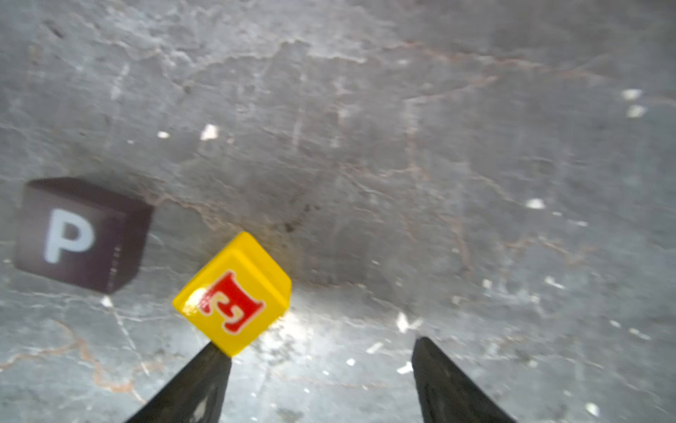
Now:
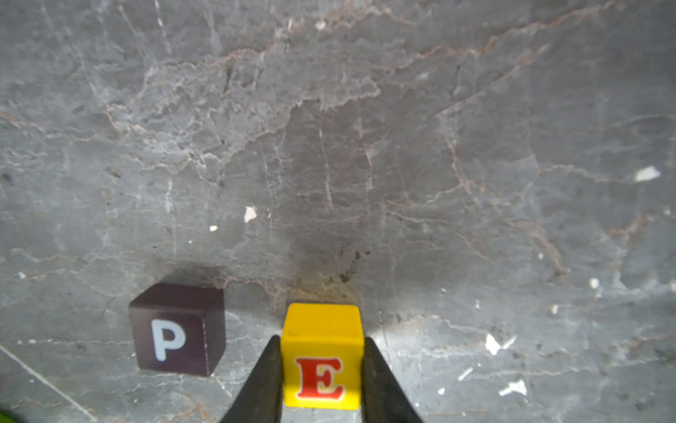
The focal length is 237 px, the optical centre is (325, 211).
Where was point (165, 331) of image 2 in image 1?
[68, 226]
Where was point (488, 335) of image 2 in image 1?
[401, 313]
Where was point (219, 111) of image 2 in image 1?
[207, 14]
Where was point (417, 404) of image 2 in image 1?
[326, 372]
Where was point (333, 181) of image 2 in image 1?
[303, 128]
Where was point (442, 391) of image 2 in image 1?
[350, 362]
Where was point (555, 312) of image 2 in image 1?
[455, 302]
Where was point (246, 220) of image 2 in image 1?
[203, 138]
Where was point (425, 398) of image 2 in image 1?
[334, 366]
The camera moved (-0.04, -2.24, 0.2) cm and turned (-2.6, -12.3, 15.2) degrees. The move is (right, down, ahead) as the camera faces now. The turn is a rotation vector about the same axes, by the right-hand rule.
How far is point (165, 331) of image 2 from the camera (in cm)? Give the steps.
Same point in image 1: (68, 226)
Lens distortion: small, but non-square pixels can throw off triangulation
Depth by eye ≈ 9.0 cm
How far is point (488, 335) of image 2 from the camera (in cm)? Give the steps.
Same point in image 1: (401, 313)
Lens distortion: small, but non-square pixels can throw off triangulation
Depth by eye ≈ 9.8 cm
